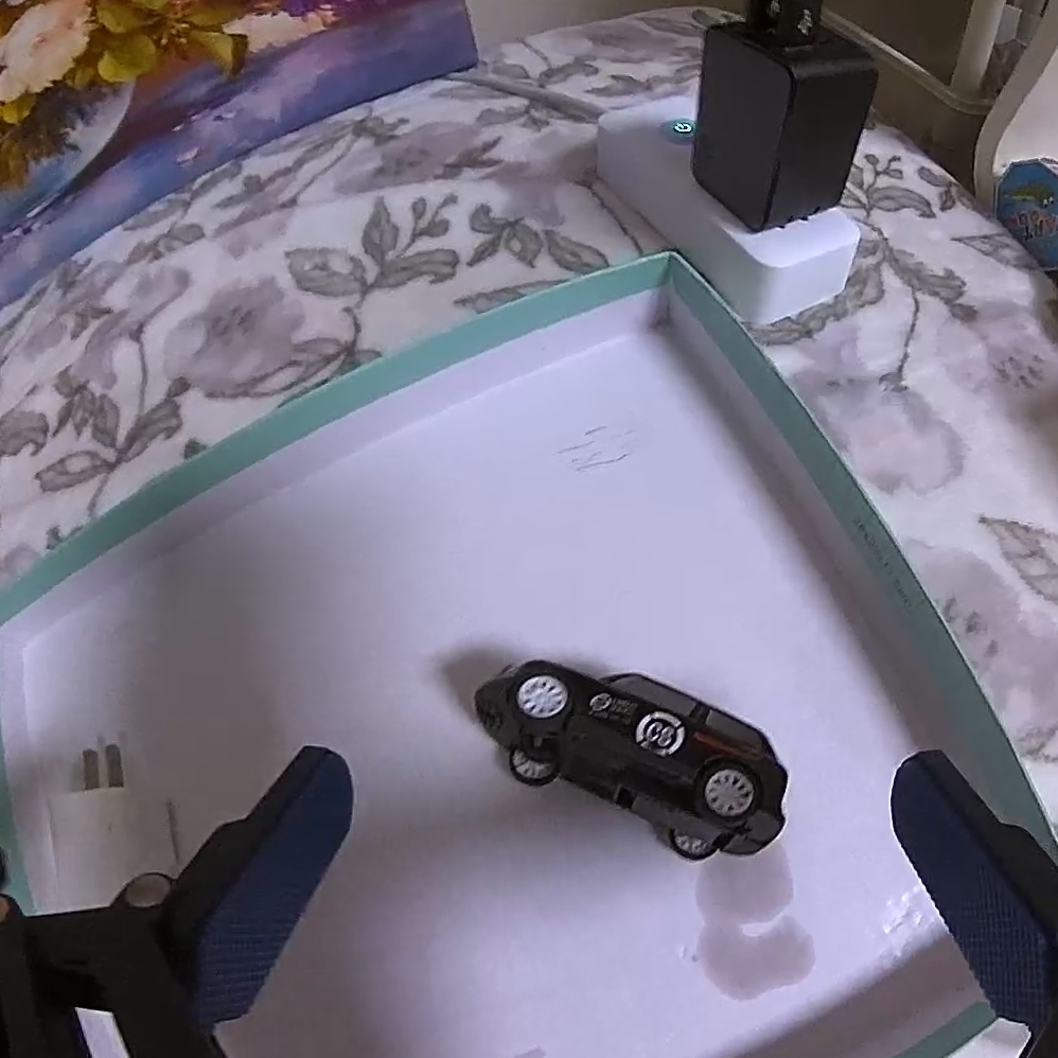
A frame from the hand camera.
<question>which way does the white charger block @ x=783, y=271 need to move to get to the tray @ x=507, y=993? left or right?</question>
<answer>Left</answer>
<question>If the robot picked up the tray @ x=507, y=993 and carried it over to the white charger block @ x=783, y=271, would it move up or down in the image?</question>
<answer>Up</answer>
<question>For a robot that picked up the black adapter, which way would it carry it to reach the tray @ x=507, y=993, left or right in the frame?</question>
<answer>Left</answer>
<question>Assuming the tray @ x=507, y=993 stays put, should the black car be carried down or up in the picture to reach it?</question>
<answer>Down</answer>
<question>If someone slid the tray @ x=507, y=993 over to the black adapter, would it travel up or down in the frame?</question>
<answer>Up</answer>
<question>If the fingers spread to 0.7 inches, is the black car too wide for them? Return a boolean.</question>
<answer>True</answer>
